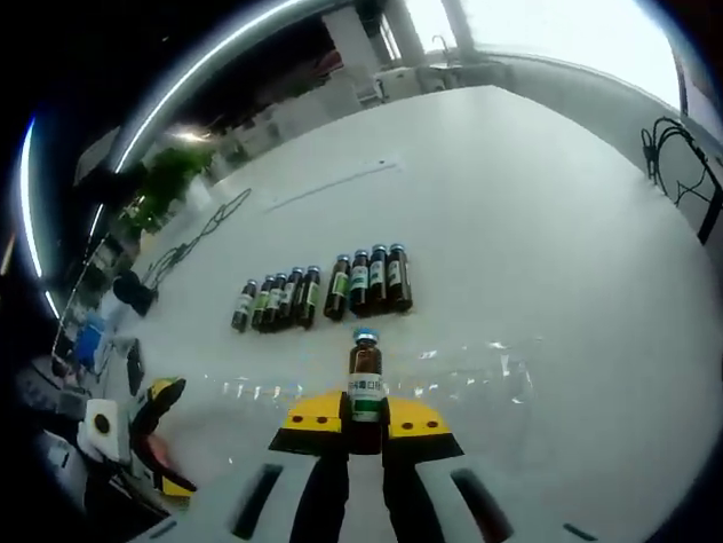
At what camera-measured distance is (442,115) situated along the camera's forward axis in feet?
1.607

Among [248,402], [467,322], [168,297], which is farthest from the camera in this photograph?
[168,297]

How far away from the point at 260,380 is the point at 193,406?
0.415 ft

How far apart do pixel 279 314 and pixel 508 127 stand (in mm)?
510

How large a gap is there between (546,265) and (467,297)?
8.2cm

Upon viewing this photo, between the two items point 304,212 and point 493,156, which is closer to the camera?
point 493,156

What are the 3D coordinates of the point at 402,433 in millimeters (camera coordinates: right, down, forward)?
(14, 59, 73)

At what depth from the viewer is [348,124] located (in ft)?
2.323

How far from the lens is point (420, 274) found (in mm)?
218

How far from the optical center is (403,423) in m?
0.079

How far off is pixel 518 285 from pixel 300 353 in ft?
0.664

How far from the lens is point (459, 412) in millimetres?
130

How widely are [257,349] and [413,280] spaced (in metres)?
0.177

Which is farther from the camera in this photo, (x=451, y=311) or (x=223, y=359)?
(x=223, y=359)

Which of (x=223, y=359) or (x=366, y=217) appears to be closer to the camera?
(x=223, y=359)

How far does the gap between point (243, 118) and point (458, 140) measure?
4.669 metres

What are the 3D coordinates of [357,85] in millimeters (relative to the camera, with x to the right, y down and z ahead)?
(-79, -2174, 2215)

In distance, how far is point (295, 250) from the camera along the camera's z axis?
1.054ft

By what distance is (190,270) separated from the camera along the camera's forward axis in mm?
461

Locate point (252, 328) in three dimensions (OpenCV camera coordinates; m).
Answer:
(-0.122, 0.062, 0.245)

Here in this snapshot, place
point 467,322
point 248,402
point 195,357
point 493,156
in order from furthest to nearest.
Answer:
point 493,156, point 195,357, point 248,402, point 467,322

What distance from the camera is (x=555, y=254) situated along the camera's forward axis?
16.9 centimetres

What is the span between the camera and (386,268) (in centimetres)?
22.2
